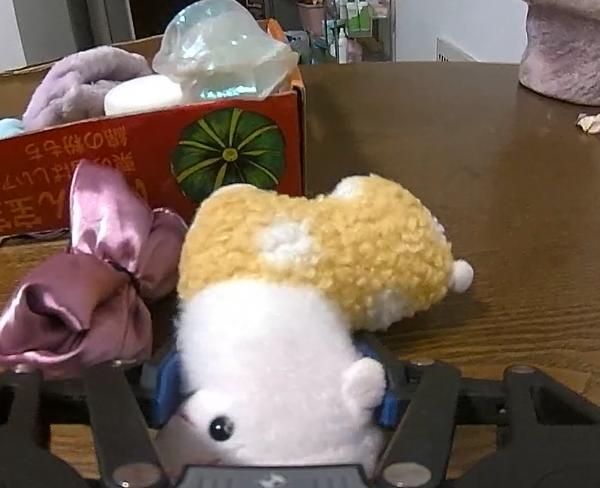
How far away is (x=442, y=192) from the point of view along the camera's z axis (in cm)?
26.9

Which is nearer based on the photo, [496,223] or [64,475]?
[64,475]

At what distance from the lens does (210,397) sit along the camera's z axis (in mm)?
100

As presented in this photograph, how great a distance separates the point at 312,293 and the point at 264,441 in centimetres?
4.7

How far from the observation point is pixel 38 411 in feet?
0.225

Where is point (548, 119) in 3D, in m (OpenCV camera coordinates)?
(0.224, -0.109, 0.359)

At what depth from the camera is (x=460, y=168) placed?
0.293 metres

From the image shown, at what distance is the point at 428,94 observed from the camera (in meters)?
0.408

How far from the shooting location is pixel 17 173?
0.215m

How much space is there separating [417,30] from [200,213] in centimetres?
162.5

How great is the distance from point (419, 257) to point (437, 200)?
127mm

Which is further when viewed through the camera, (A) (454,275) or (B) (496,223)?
(B) (496,223)

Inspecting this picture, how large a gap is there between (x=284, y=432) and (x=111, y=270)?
96 millimetres

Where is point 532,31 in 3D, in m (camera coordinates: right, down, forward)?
(0.245, -0.216, 0.398)

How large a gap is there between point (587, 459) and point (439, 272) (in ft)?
0.323

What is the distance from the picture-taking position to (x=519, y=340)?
0.577 feet

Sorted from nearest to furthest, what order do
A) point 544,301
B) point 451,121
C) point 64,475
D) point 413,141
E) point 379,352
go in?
1. point 64,475
2. point 379,352
3. point 544,301
4. point 413,141
5. point 451,121

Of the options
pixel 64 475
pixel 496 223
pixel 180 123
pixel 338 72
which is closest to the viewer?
pixel 64 475

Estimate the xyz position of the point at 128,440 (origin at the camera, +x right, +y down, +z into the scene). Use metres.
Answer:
(-0.027, 0.031, 0.065)

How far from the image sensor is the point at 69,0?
9.217 feet

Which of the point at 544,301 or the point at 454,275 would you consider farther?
the point at 544,301

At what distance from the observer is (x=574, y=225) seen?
0.772 feet

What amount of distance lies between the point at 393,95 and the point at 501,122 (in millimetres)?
105
